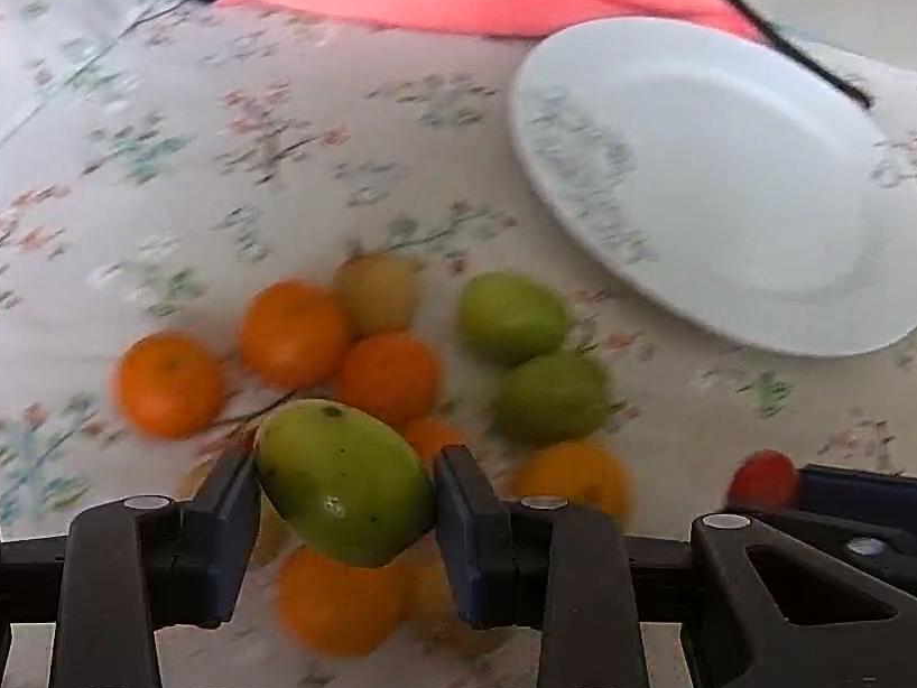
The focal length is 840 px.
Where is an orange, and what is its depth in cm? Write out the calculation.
Location: (297, 333)
Opposite edges: (283, 388), (309, 283)
Size in pixels = √((309 - 283)² + (388 - 283)²) = 108 px
Real size ≈ 3.2 cm
Depth = focal length × real size / size in pixels = 840 × 3.2 / 108 = 24.9 cm
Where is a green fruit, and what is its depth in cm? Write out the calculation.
Location: (341, 474)
Opposite edges: (279, 408), (405, 548)
Size in pixels = √((405 - 279)² + (548 - 408)²) = 188 px
Real size ≈ 3.3 cm
Depth = focal length × real size / size in pixels = 840 × 3.3 / 188 = 14.7 cm
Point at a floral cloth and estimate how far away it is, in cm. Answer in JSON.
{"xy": [80, 161], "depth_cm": 30.7}
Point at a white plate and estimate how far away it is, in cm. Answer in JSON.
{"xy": [702, 166], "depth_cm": 33.8}
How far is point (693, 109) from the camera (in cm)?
36.3
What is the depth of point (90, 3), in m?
0.363
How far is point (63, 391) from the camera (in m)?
0.244
